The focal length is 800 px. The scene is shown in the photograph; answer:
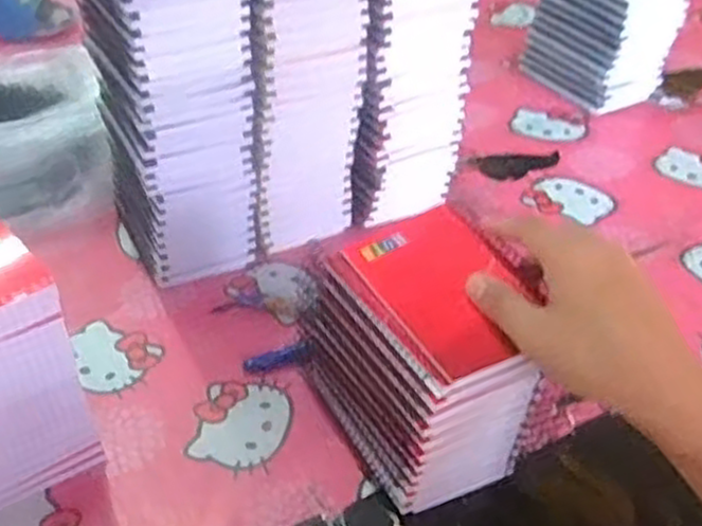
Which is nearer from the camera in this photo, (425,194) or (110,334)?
(110,334)

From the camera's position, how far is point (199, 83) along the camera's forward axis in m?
0.605

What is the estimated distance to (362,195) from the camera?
758 mm

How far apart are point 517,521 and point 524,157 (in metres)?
0.473

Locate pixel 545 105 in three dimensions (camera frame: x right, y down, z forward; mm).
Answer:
(219, -177, 990)

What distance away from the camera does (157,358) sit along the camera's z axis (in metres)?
0.623

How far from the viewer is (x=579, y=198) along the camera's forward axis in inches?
33.47

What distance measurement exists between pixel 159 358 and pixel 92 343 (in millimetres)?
58

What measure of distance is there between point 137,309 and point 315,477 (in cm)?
22.8

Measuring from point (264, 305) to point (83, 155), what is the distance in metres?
0.223

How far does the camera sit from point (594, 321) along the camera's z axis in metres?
0.424

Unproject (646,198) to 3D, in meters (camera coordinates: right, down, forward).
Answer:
(0.286, -0.059, 0.846)

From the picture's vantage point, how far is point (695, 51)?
1.130 m

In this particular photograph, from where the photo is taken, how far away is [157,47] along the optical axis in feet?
1.868

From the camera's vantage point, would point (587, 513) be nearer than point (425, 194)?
Yes

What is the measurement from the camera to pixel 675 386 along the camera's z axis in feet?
1.342

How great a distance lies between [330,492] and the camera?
533 mm

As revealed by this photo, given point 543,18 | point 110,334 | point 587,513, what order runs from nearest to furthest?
point 587,513, point 110,334, point 543,18

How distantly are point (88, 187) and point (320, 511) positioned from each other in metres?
0.392

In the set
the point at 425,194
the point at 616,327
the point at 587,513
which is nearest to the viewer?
the point at 616,327

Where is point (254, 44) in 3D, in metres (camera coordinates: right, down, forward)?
(-0.075, -0.159, 0.612)

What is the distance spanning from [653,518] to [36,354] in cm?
40.9
